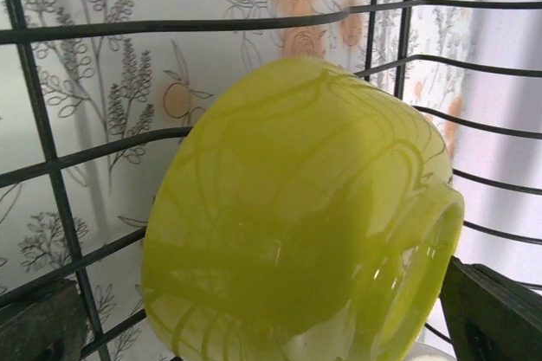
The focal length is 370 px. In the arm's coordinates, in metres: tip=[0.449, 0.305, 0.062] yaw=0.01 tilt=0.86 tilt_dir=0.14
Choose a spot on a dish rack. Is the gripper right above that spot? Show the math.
Dish rack: at (22, 36)
Going straight down, the gripper lands at: (261, 298)
Gap right in the picture ≈ -0.027 m
Gap up in the picture ≈ 0.064 m
Picture right, in the arm's axes = (cos(yaw), sin(yaw)) = (cos(0.01), sin(0.01)) = (1.000, 0.010)
Picture up, in the arm's axes = (-sin(yaw), cos(yaw)) = (-0.010, 1.000)
Move = gap right · picture right + gap up · picture up = -0.027 · (1.000, 0.010) + 0.064 · (-0.010, 1.000) = (-0.028, 0.064) m
New position = tip + move = (0.449, 0.305) + (-0.028, 0.064) = (0.421, 0.369) m
Length of the move = √((-0.028)² + 0.064²) = 0.070 m
Lined up (within 0.02 m)? 0.070 ≥ 0.02, so no
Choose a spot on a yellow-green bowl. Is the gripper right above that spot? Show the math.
Yellow-green bowl: at (305, 223)
Going straight down, the gripper lands at: (261, 298)
Gap right in the picture ≈ 0.000 m
Gap up in the picture ≈ 0.025 m
Picture right, in the arm's axes = (cos(yaw), sin(yaw)) = (cos(0.01), sin(0.01)) = (1.000, 0.010)
Picture up, in the arm's axes = (-sin(yaw), cos(yaw)) = (-0.010, 1.000)
Move = gap right · picture right + gap up · picture up = 0.000 · (1.000, 0.010) + 0.025 · (-0.010, 1.000) = (0.000, 0.025) m
New position = tip + move = (0.449, 0.305) + (0.000, 0.025) = (0.449, 0.330) m
Length of the move = √(0.000² + 0.025²) = 0.025 m
Lined up (within 0.02 m)? 0.025 ≥ 0.02, so no
